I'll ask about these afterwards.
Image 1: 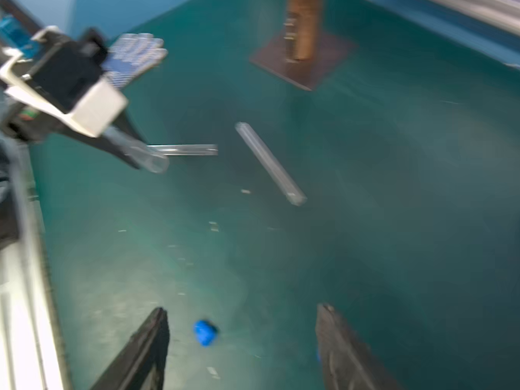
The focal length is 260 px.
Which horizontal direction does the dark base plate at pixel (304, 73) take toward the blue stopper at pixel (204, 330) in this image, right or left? left
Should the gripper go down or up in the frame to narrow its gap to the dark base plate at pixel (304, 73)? up
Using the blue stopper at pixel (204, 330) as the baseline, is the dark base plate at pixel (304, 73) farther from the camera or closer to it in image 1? farther
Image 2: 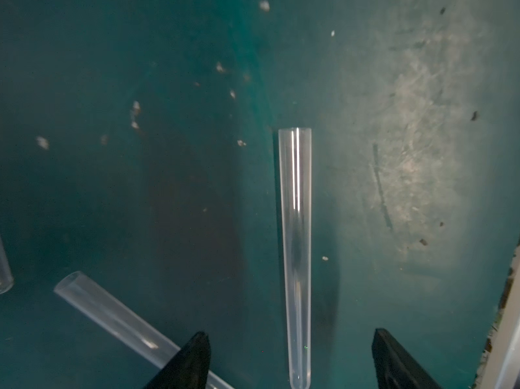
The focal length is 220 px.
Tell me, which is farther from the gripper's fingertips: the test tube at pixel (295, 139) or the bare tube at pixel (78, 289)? the bare tube
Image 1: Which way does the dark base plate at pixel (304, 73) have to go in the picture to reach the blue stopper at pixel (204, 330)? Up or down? down
